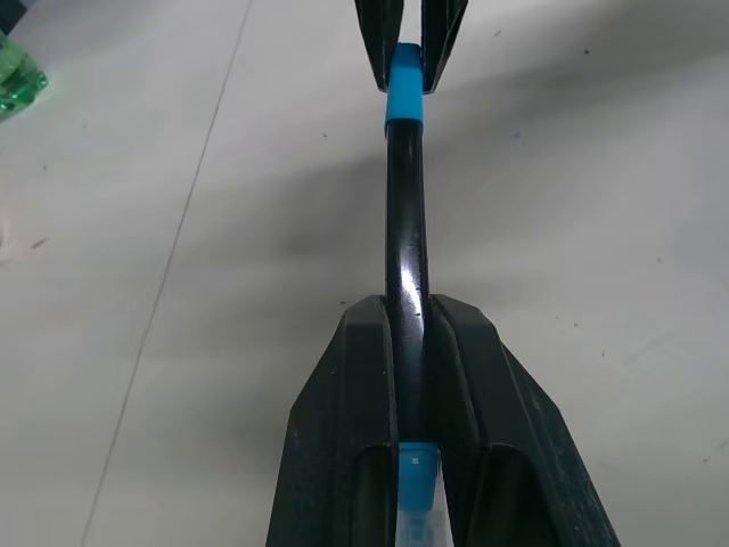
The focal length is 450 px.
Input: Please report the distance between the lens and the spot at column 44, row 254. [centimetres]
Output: 28.9
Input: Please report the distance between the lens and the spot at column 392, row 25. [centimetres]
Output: 11.6
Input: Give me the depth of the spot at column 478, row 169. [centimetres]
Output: 21.3
